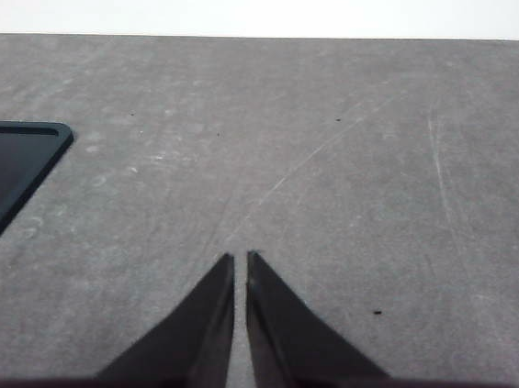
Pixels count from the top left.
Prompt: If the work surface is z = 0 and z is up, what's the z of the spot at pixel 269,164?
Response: 0.0 cm

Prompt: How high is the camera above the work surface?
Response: 21.1 cm

